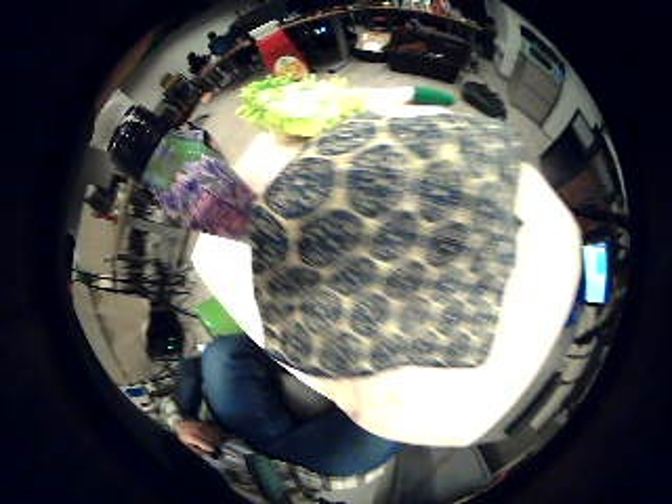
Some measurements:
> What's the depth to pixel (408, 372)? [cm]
around 13.1 centimeters
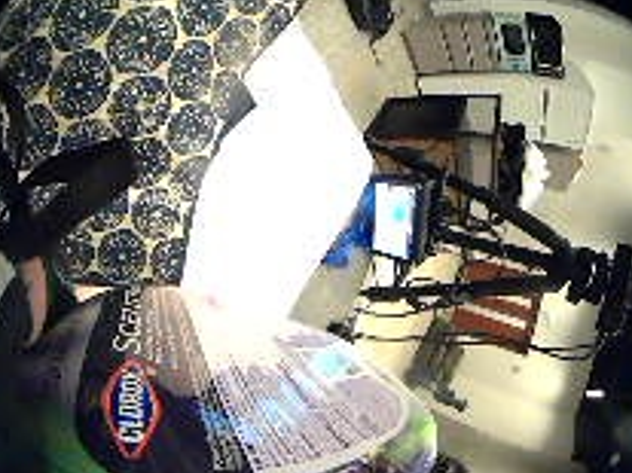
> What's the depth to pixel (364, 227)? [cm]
around 35.4 centimeters
